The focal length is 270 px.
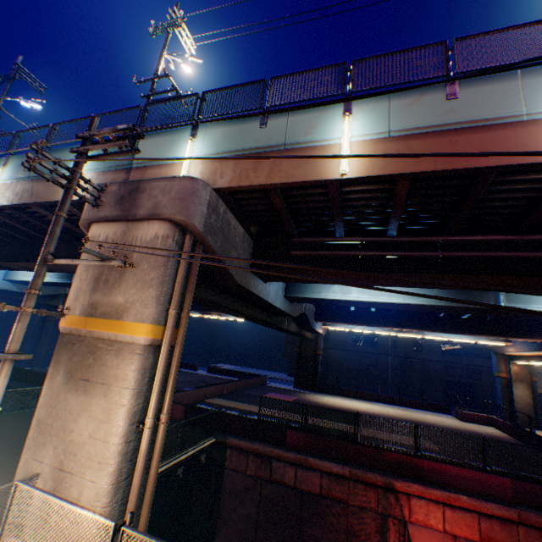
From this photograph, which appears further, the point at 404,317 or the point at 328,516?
the point at 404,317

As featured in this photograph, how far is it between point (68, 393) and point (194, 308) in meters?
23.9

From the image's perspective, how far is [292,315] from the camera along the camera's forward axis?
18.0 meters

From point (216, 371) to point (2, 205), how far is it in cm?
3212

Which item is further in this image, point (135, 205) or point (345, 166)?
point (135, 205)

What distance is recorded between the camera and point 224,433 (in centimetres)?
1429

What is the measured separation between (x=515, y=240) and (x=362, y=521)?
1249cm

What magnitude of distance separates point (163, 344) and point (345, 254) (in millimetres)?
6488

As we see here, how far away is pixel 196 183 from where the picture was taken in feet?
25.1

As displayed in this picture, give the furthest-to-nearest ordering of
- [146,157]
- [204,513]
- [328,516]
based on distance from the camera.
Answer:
[204,513], [328,516], [146,157]

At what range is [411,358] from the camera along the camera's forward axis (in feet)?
140

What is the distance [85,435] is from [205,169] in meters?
7.75

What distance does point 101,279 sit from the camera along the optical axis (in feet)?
24.8

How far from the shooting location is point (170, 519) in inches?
543

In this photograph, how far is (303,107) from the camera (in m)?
4.35

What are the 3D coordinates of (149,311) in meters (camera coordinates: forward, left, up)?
(6.84, 3.07, -1.02)

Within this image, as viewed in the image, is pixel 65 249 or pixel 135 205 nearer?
pixel 135 205

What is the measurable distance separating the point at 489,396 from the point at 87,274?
160ft

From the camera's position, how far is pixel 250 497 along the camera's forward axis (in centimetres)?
1302

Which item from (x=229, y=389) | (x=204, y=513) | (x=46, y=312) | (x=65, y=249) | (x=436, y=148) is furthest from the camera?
(x=229, y=389)

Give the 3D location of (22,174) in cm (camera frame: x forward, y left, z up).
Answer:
(1174, 1077, 420)

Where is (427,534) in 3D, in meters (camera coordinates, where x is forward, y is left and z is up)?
(10.76, -6.20, -10.47)

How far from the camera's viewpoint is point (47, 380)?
23.6 feet
